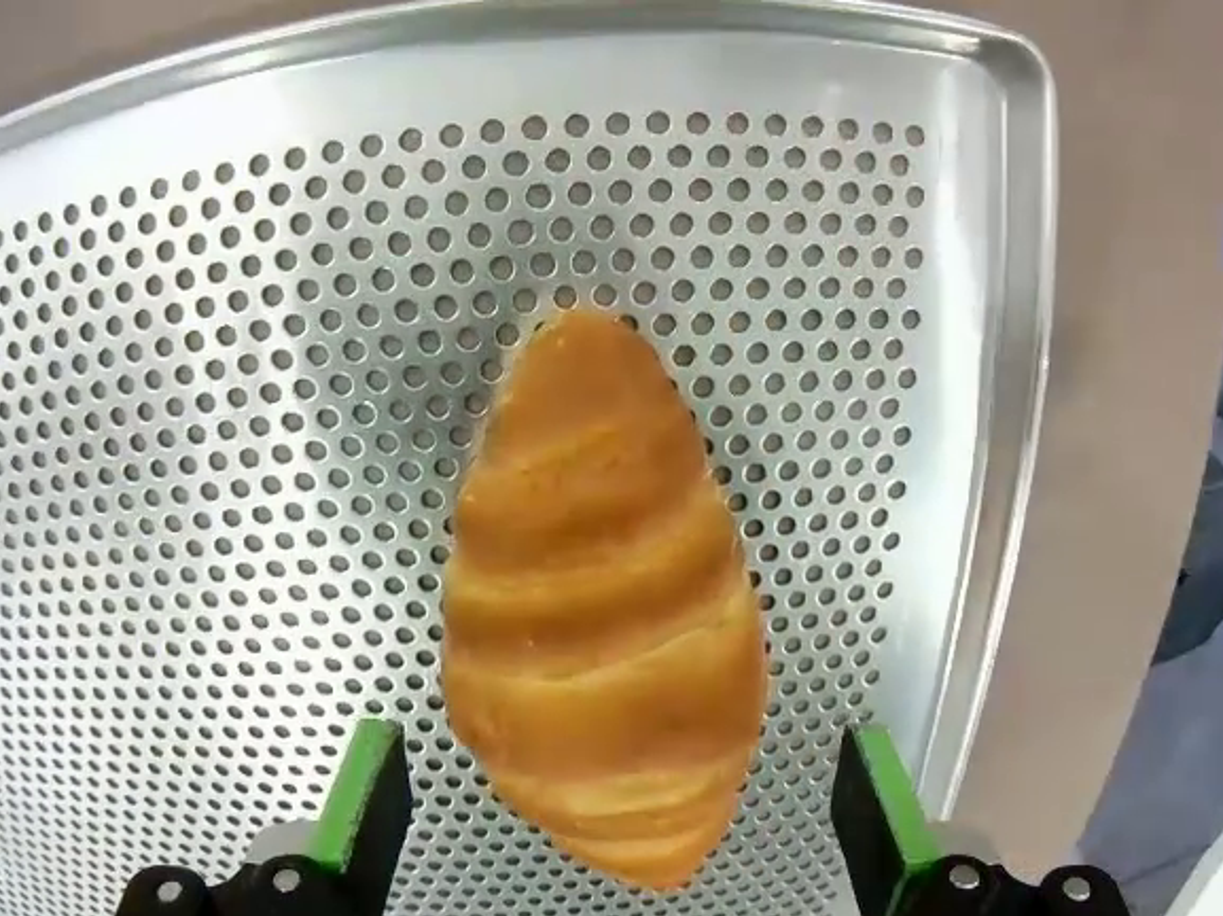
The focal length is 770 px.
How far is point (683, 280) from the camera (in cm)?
15.5
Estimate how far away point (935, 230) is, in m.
0.152
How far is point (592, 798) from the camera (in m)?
0.146
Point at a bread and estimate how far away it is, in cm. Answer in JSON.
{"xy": [603, 596], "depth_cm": 13.7}
